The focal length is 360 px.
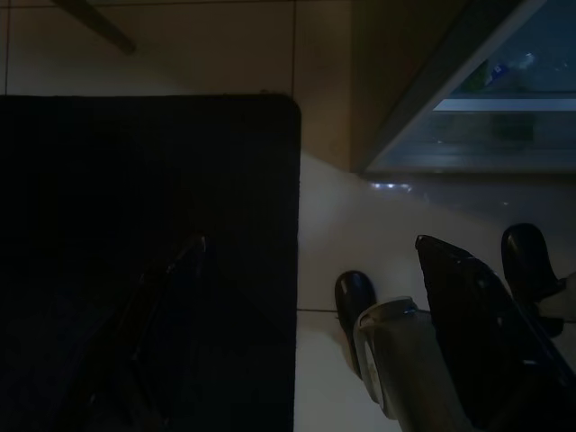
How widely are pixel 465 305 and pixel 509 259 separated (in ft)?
2.099

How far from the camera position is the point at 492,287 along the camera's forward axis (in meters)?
0.077

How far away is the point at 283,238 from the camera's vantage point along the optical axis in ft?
2.105

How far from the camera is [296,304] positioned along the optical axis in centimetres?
62.9

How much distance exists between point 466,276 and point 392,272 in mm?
572

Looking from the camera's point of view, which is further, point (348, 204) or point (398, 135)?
point (348, 204)

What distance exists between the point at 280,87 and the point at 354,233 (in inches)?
11.91

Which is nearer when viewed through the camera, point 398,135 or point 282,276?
point 398,135

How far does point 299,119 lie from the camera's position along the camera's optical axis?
665 millimetres

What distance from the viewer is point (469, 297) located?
0.258ft

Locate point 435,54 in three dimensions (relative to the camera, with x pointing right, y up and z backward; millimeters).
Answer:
(92, 102, -229)

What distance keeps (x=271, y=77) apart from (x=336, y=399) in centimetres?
58.7

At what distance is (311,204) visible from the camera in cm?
64.6

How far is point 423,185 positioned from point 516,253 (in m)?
0.193

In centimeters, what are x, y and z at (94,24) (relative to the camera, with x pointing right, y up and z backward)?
(-33.9, 33.2, -62.4)

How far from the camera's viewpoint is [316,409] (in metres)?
0.614

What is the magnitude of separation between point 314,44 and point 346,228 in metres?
0.352

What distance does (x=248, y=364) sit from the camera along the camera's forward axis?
620mm

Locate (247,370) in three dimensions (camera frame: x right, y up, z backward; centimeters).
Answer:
(-7.3, -26.6, -61.9)

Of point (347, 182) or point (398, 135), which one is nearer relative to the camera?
point (398, 135)

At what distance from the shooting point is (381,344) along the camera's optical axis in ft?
1.008
